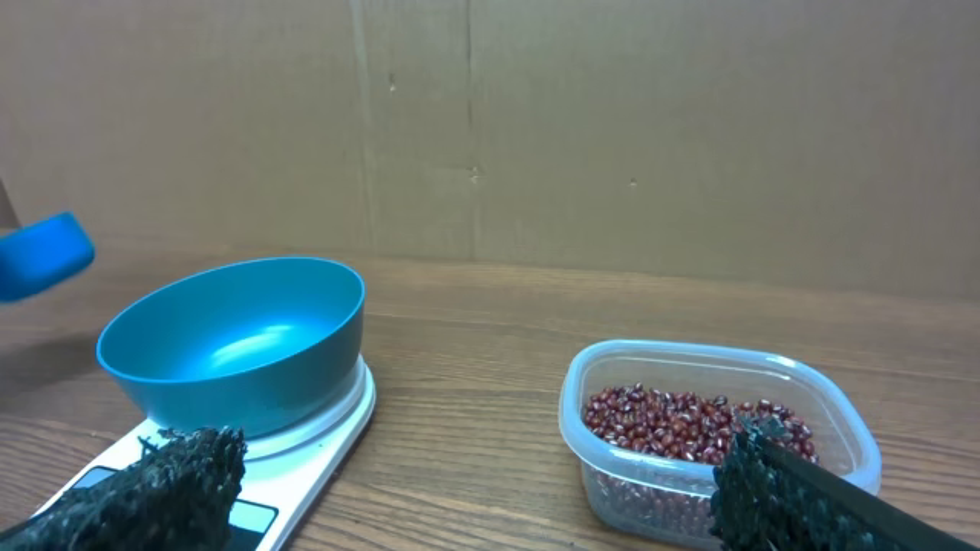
> Splitting the photo down the middle, which half would be wrong to throw away if the part of the white scale near 294,458 is needed, left or right?
left
> If this image were displayed normally, would the blue bowl near 230,351 show up on the right or left half?
left
